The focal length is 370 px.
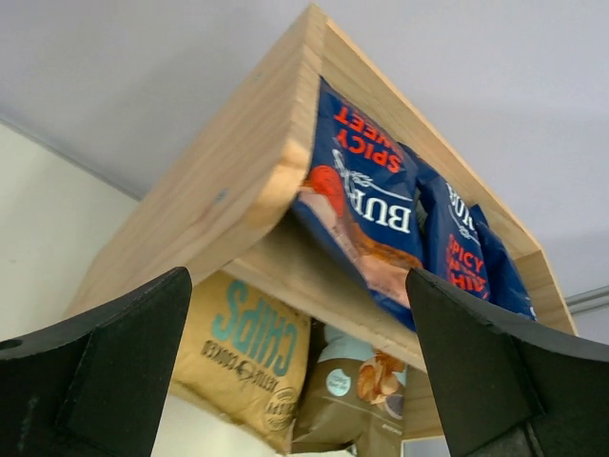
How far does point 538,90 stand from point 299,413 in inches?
18.54

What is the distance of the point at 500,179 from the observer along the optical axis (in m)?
0.565

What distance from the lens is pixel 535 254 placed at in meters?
0.453

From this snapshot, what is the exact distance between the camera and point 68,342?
75 mm

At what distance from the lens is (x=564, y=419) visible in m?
0.063

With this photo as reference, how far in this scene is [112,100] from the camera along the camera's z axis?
519mm

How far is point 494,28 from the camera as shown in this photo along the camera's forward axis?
15.93 inches

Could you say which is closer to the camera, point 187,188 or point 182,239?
point 182,239

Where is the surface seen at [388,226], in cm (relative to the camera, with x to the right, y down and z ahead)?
(5.2, -0.4, 23.4)

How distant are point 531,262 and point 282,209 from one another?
0.408 metres

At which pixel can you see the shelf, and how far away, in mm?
[219,209], 192 mm

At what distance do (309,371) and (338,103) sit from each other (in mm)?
288

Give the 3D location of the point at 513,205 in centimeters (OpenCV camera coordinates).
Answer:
(33.9, -4.4, 60.3)

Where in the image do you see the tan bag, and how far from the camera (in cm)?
[247, 343], 33.3 cm

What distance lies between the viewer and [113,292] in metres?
0.308

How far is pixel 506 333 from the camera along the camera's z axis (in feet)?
0.273

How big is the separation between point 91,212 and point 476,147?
1.950ft

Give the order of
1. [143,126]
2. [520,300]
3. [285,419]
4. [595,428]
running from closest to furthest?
[595,428] < [520,300] < [285,419] < [143,126]

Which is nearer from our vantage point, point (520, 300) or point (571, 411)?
point (571, 411)
